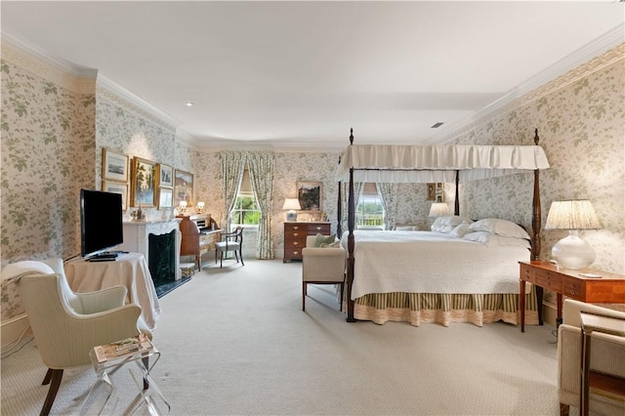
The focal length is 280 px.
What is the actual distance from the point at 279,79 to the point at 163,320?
3322 millimetres

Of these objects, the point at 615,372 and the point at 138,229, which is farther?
the point at 138,229

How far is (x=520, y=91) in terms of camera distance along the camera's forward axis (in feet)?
12.4

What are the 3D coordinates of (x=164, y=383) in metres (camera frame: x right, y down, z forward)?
(-1.18, 1.40, 2.25)

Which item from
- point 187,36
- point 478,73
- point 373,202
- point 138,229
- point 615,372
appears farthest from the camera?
point 373,202

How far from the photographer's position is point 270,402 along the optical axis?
2.04m

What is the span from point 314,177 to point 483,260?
4.79 meters

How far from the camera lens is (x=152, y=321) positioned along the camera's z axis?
10.7 feet

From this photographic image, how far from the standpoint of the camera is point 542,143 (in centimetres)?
353

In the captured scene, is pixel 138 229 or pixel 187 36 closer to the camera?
pixel 187 36

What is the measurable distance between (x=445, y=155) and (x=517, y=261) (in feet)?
5.04

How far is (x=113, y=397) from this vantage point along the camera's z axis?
2.08 m

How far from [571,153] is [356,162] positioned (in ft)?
7.71

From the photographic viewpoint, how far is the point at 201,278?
5.41 metres

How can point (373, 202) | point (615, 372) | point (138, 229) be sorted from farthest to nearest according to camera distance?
point (373, 202) > point (138, 229) > point (615, 372)

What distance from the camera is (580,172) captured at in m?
3.00

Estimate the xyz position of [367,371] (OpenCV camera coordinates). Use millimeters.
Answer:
(473, 1402, 2420)

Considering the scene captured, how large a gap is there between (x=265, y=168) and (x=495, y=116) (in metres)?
5.07

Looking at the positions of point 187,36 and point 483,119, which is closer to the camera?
point 187,36

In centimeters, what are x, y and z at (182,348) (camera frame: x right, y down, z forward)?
(-130, 139, 281)

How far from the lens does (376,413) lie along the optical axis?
193cm

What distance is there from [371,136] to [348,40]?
3.87 meters

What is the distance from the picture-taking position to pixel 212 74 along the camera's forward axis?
137 inches
